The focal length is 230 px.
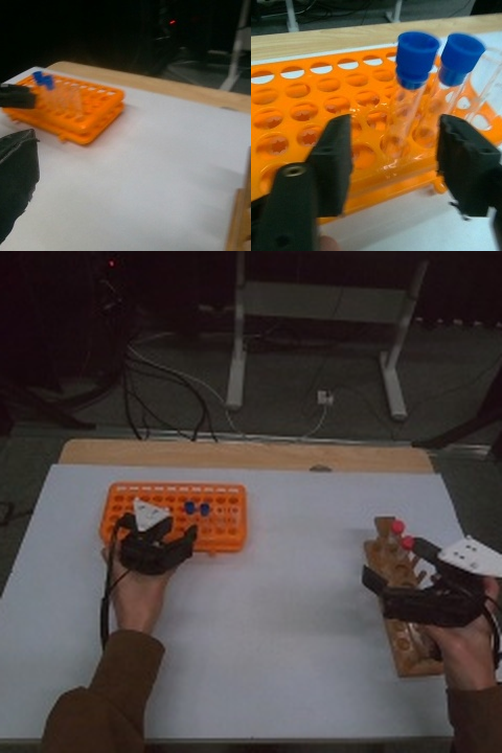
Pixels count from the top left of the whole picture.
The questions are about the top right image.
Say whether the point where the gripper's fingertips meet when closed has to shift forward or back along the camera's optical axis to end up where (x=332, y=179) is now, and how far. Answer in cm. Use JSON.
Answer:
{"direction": "back", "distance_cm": 3.7}

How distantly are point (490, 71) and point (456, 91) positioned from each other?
1.02 inches

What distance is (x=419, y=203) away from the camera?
167 mm

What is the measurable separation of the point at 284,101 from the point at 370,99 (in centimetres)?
6.0

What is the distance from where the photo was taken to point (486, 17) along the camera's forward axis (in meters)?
0.467

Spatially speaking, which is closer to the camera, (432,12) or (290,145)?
(290,145)

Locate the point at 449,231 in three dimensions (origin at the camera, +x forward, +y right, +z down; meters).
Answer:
(0.155, 0.050, 0.073)

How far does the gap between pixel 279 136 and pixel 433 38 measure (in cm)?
10.3

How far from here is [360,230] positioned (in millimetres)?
150

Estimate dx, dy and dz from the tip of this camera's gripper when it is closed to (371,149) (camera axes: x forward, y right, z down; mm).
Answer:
(23, -11, 6)

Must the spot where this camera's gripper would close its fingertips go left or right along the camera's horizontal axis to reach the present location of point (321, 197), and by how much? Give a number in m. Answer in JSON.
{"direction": "left", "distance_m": 0.028}

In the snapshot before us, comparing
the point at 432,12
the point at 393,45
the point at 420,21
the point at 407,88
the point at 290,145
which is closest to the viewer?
the point at 407,88

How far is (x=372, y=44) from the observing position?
1.138ft

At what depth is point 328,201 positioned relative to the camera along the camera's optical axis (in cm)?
8.0

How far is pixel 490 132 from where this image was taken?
0.157 meters

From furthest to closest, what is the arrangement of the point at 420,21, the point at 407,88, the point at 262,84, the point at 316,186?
the point at 420,21, the point at 262,84, the point at 407,88, the point at 316,186

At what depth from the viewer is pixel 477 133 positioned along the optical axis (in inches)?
3.27

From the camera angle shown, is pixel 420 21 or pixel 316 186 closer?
pixel 316 186

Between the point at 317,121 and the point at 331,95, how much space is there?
0.026 metres

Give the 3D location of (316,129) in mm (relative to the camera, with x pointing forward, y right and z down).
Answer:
(144, -38, 2)

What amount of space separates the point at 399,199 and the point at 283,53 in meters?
0.250

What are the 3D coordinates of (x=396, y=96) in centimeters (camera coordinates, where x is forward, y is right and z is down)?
(10.5, 0.9, -1.3)

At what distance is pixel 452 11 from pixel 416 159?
7.389 feet

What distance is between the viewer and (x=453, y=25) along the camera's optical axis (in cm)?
42.2

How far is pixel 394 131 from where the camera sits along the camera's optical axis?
0.400ft

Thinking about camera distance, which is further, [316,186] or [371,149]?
[371,149]

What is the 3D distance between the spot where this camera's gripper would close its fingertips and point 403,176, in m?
0.032
